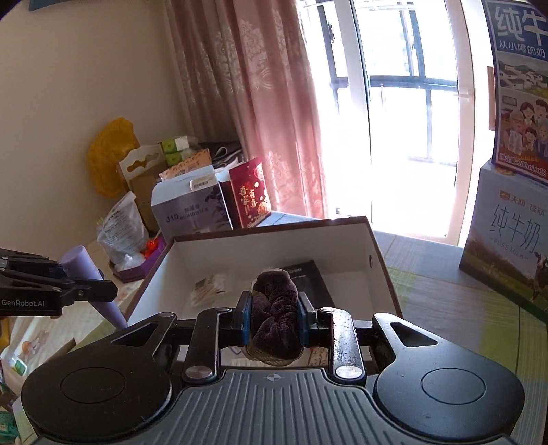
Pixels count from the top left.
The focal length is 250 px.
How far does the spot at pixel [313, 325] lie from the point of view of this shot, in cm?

9.4

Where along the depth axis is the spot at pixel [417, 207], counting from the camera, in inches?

57.5

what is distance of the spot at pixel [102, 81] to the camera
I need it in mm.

1190

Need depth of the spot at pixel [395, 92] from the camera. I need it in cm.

115.6

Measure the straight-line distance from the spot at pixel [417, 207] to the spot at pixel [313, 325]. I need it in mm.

1658

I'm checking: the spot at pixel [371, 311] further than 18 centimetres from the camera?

yes

